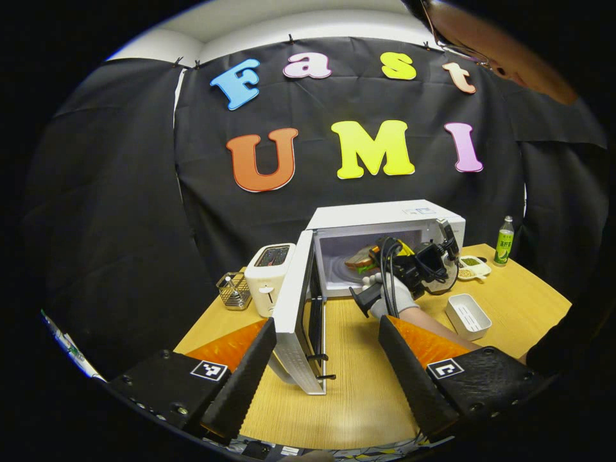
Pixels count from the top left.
### what is distance between the white toaster at 267,276 and the white rectangular container at 468,316
520 millimetres or so.

### what is distance between the wooden worktop at 359,385 and the microwave oven at 384,221
420 millimetres or so.

### what is distance between the surface at 416,357 and the green bottle at 504,241
750 millimetres or so.

### what is distance between the small dish at 474,267 and the surface at 416,118
793 millimetres or so.

### what is distance between the surface at 267,135 and the surface at 356,311
837 millimetres or so.

### what is distance between the surface at 206,165 and the surface at 353,187
667 millimetres or so.

### is the small dish at 474,267 nearer to camera compared to the white toaster at 267,276
No

### camera to the microwave oven at 384,221 distance pls
Close to 473 millimetres.

